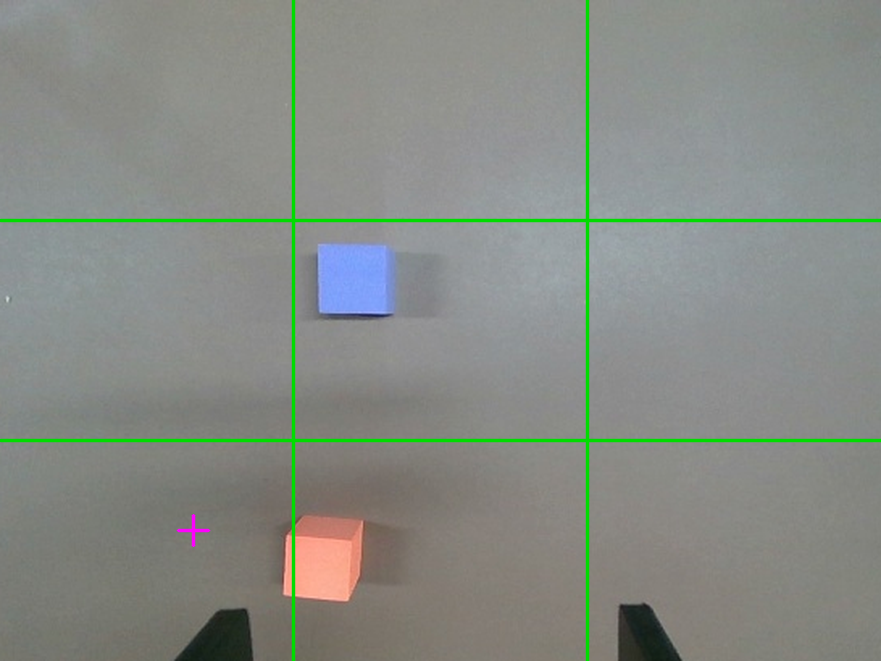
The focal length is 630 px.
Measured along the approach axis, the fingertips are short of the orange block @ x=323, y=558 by 0.398 m.
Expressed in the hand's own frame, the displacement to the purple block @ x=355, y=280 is 0.090 m to the left, 0.110 m up and 0.391 m forward.
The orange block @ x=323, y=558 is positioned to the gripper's left.
